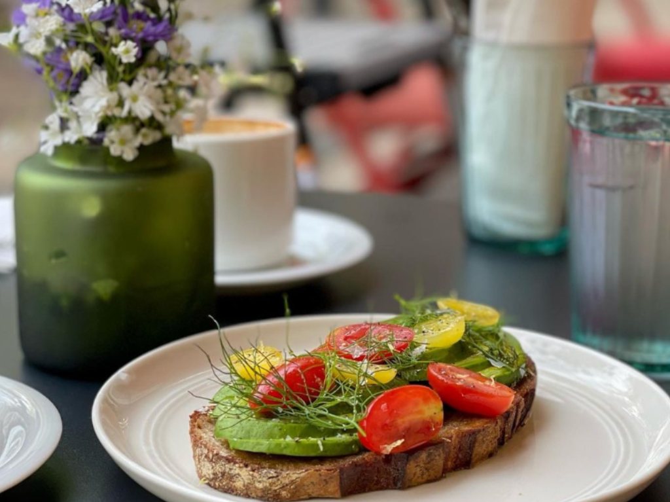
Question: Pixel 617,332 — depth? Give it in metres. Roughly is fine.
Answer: It's roughly 0.80 meters from the lens.

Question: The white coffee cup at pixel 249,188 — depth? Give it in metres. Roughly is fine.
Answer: It's roughly 0.92 meters from the lens.

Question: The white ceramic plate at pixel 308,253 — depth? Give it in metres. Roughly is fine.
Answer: It's roughly 1.00 meters from the lens.

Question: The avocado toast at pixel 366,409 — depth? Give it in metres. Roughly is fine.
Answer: It's roughly 0.62 meters from the lens.

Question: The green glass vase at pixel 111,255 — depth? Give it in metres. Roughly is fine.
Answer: It's roughly 0.75 meters from the lens.

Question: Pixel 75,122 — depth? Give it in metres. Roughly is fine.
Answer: It's roughly 0.73 meters from the lens.

